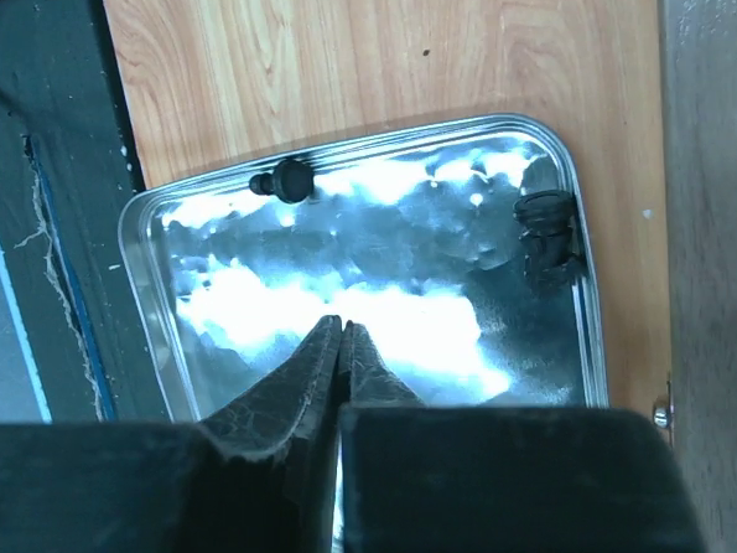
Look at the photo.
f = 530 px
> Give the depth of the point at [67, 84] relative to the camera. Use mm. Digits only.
250
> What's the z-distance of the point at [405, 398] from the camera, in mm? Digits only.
90
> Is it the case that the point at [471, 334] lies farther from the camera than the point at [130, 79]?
Nope.
